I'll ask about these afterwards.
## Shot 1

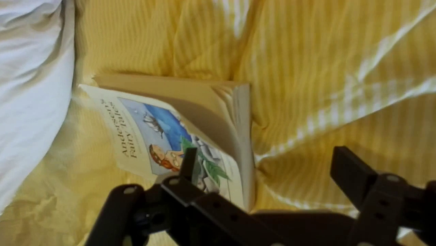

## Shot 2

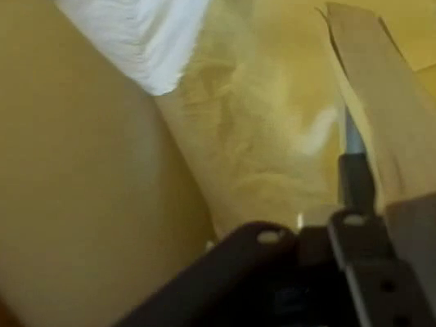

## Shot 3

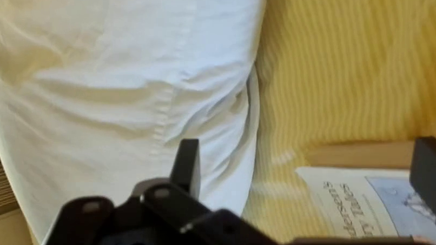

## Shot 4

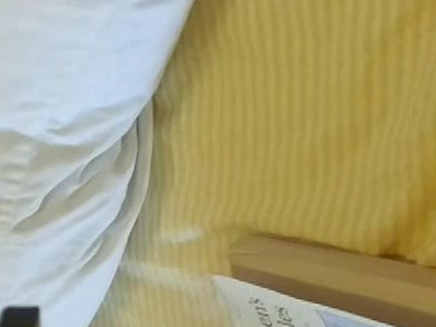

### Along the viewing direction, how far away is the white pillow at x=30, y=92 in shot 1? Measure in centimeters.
31.9 cm

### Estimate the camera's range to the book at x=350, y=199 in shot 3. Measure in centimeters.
33.0 cm

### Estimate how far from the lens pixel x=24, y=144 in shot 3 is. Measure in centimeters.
40.2 cm

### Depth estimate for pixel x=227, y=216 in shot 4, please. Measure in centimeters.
52.9 cm

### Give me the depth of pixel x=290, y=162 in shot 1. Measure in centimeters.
20.8 cm

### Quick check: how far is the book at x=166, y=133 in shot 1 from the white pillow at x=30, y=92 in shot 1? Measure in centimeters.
21.1 cm

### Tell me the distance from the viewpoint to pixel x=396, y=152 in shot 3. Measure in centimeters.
29.2 cm

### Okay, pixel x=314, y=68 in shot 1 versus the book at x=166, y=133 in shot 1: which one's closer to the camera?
Pixel x=314, y=68 in shot 1

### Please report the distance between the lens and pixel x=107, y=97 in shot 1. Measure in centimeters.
26.1 cm

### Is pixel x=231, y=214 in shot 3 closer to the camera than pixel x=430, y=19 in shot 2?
Yep

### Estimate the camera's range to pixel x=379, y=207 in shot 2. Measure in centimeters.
13.1 cm

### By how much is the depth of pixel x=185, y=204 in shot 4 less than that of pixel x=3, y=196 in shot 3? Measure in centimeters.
71.1 cm

